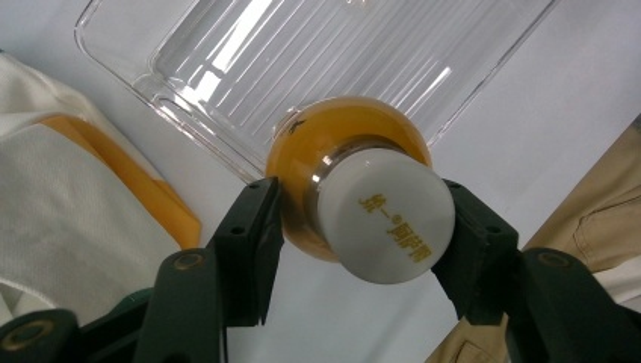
Tell me how far into the scene the bottle near column 356, row 197 sits, measured from the camera. around 0.060 meters
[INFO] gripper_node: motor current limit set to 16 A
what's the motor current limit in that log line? The motor current limit is set to 16 A.
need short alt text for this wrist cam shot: Robot gripper grasping a white-capped drink bottle
how far away is the bottle near column 356, row 197 from point column 247, row 244 around 0.026 meters
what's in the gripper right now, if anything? It's holding a bottle of amber-coloured liquid with a white cap.
Checking: how far is point column 247, row 244 from my camera right now? around 0.069 meters
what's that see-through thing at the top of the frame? a clear plastic ribbed tray
